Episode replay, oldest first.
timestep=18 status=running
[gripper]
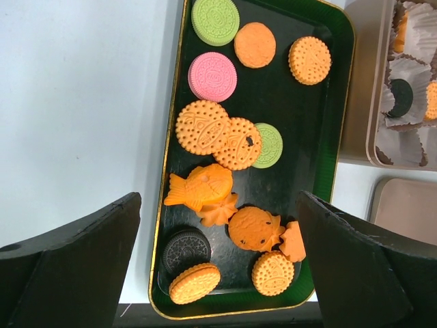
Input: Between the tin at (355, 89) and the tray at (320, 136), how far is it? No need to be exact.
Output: 6 cm.
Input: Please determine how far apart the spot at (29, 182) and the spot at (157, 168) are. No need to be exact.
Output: 10 cm.
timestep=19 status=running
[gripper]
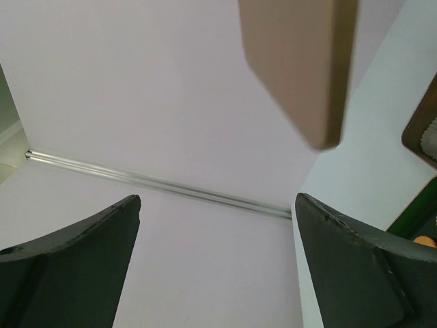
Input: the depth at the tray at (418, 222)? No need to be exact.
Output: 38 cm.
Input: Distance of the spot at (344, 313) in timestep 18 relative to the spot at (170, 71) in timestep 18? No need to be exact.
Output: 22 cm.
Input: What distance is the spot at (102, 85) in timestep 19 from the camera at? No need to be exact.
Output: 74 cm.
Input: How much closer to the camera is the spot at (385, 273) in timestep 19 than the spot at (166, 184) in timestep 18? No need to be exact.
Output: 16 cm.
